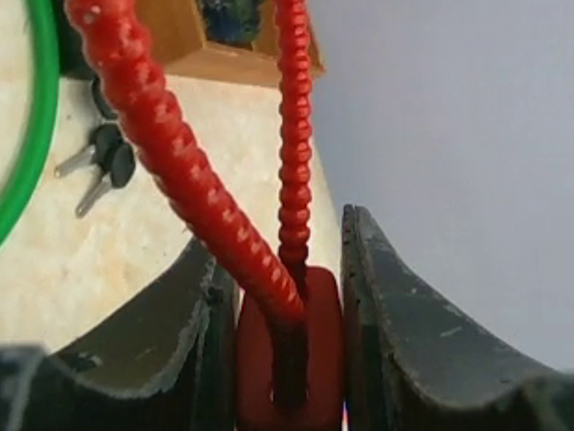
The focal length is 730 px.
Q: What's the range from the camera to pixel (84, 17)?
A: 61 mm
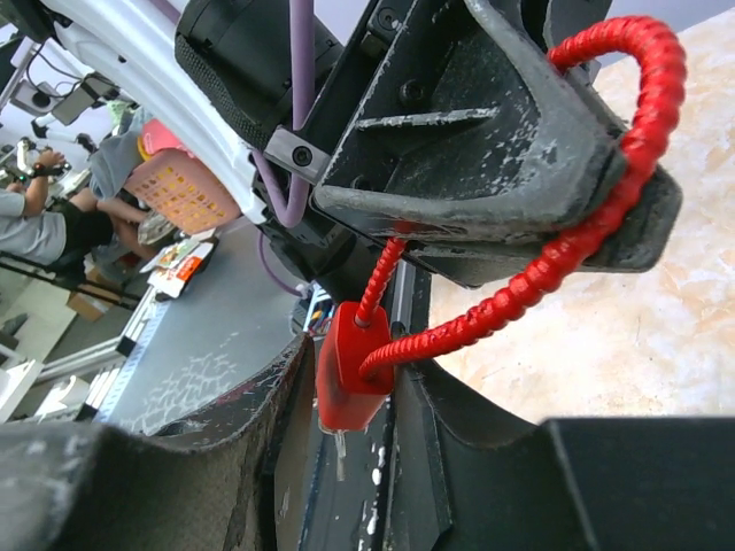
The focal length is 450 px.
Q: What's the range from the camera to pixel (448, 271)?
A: 128 mm
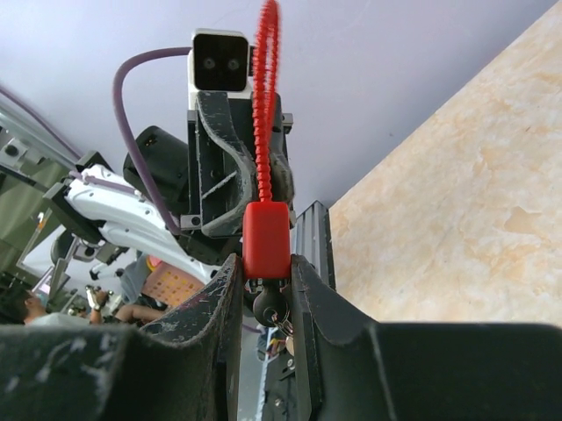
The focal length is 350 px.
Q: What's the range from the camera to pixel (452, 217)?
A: 407 mm
